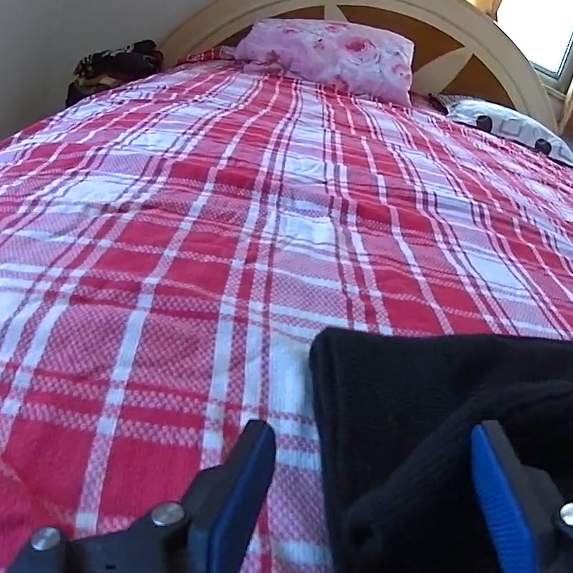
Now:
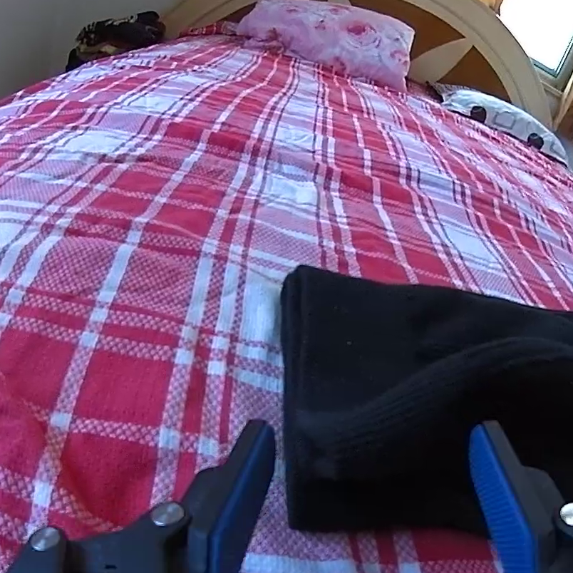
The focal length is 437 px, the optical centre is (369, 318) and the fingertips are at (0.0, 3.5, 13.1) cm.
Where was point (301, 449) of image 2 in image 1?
[346, 532]
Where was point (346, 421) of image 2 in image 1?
[384, 486]
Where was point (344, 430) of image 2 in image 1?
[382, 496]
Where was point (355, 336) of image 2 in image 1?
[393, 401]
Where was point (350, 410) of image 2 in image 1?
[388, 474]
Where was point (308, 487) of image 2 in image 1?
[356, 572]
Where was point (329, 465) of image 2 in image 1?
[375, 542]
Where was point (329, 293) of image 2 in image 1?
[364, 360]
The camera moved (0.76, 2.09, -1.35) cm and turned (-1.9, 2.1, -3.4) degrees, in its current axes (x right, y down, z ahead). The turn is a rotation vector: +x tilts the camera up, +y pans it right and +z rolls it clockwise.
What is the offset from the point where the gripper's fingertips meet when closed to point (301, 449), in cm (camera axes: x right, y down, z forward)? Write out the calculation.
Same point in image 1: (346, 532)
Lens distortion: too large to triangulate
Estimated depth ≈ 14.3 cm
Right of the camera = (x - centre x) * depth / focal length = (301 - 369) * 14.3 / 437 = -2.2 cm
Down from the camera = (y - centre y) * depth / focal length = (449 - 318) * 14.3 / 437 = 4.3 cm
Offset = (right, down, depth) - fingertips = (-2.2, 4.3, 14.3) - (0.0, 3.5, 13.1) = (-2.2, 0.8, 1.2) cm
Is that point where the fingertips would close? maybe
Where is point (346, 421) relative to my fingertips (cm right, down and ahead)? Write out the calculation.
Same point in image 1: (384, 486)
Lens distortion: too large to triangulate
Estimated depth ≈ 14.9 cm
Right of the camera = (x - centre x) * depth / focal length = (346 - 369) * 14.9 / 437 = -0.8 cm
Down from the camera = (y - centre y) * depth / focal length = (421 - 318) * 14.9 / 437 = 3.5 cm
Offset = (right, down, depth) - fingertips = (-0.8, 3.5, 14.9) - (0.0, 3.5, 13.1) = (-0.8, 0.0, 1.8) cm
Is that point where the fingertips would close? no
